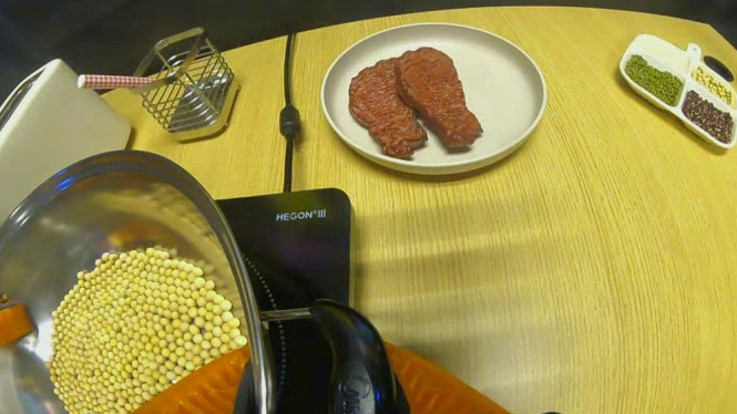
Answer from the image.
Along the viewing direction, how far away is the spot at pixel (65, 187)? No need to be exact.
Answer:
Roughly 17 cm.
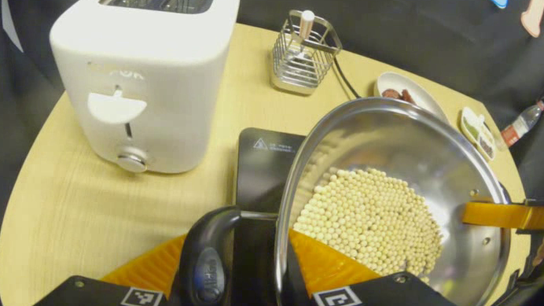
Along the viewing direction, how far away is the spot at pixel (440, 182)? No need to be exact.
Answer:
Roughly 24 cm.
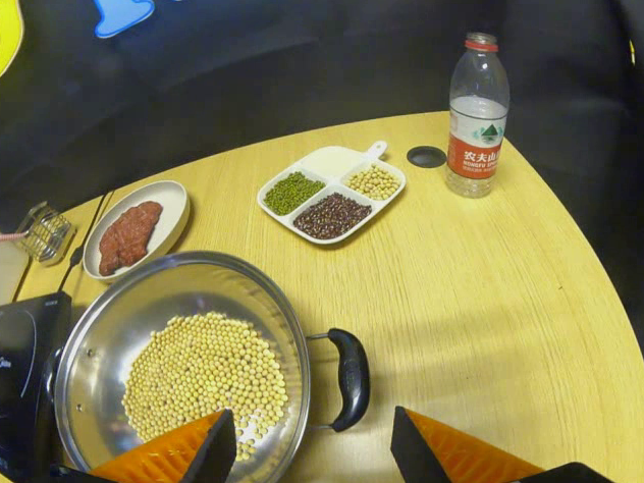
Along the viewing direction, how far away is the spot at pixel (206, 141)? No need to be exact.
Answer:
Roughly 56 cm.
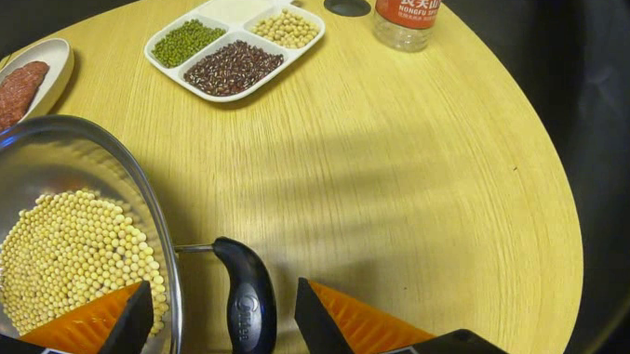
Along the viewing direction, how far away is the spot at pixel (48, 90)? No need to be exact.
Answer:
Roughly 21 cm.
